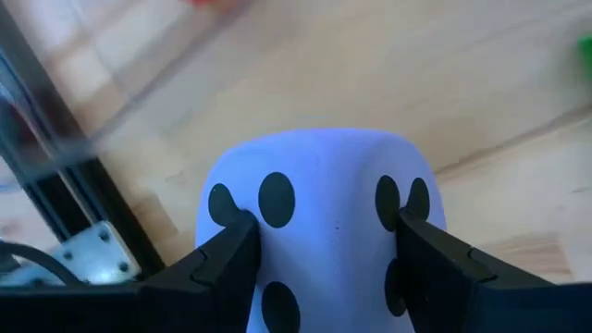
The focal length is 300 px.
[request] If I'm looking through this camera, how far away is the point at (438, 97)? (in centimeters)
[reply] 16.9 centimeters.
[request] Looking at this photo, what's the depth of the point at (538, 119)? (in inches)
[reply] 6.3 inches or so.
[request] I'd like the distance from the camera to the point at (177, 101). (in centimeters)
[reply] I'd say 21.5 centimeters.
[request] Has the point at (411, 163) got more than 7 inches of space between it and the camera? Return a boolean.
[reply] False
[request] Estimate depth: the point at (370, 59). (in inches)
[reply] 6.8 inches.
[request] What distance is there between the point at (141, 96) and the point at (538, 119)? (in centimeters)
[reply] About 25.6 centimeters, straight-line.
